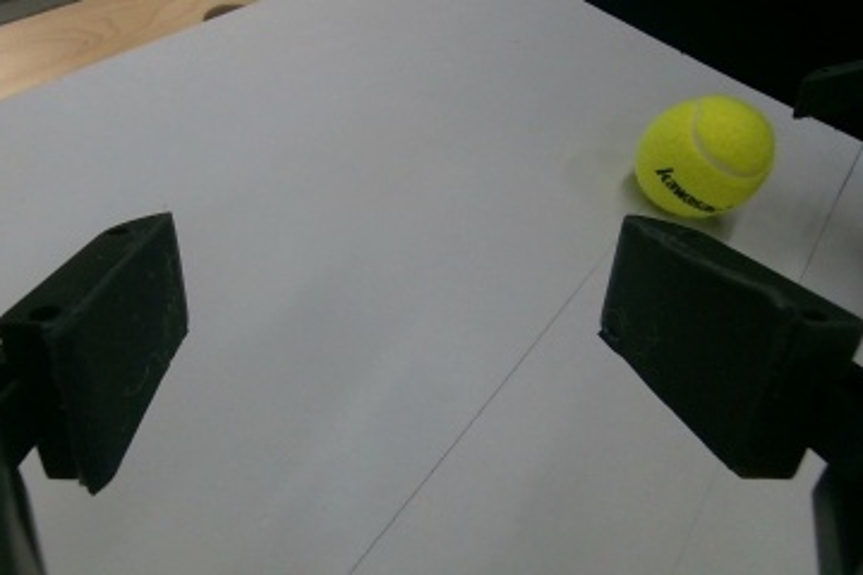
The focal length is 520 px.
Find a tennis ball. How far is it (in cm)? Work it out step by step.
Location: (705, 149)
Edges: (704, 99), (704, 216)
Apparent size = 216 - 99 = 117 px
Actual size ≈ 6.3 cm
Depth = focal length × actual size / apparent size = 520 × 6.3 / 117 = 28.0 cm
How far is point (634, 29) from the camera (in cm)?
44.7
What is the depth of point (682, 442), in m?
0.230
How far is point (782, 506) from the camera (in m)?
0.220
